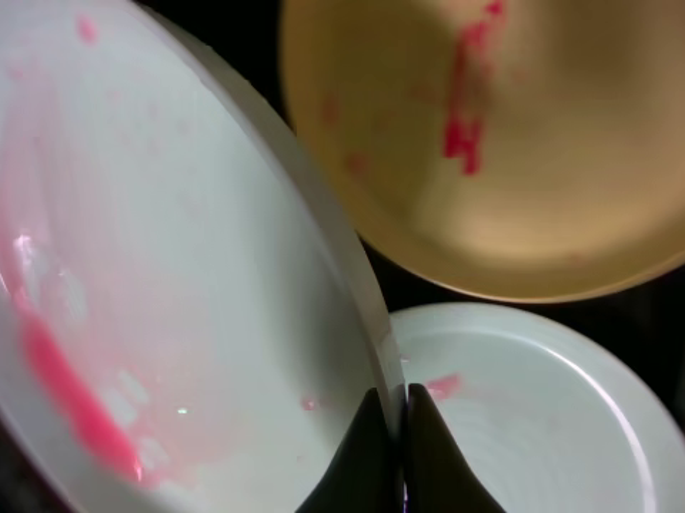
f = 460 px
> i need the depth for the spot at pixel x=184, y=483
It's about 14.3cm away.
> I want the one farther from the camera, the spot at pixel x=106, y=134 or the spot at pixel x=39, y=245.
That's the spot at pixel x=39, y=245.
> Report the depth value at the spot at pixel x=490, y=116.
18.0cm from the camera.
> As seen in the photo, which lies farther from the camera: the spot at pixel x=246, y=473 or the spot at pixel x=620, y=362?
That would be the spot at pixel x=620, y=362.
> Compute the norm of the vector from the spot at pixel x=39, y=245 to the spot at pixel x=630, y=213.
Looks like 20.7cm.
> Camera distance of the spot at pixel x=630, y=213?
Somewhere near 17.6cm.
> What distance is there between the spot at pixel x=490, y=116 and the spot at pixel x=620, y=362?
roughly 11.7cm
